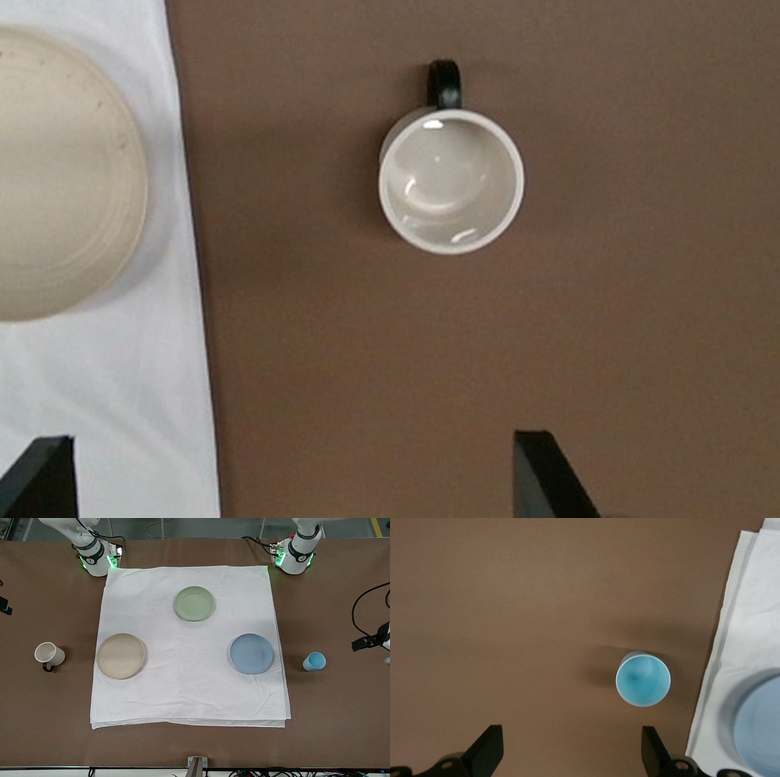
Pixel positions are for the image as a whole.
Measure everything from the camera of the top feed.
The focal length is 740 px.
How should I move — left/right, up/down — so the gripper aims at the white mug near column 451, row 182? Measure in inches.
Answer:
Right 3.8 inches, up 0.3 inches
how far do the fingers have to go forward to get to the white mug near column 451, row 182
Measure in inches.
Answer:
Approx. 16.1 inches
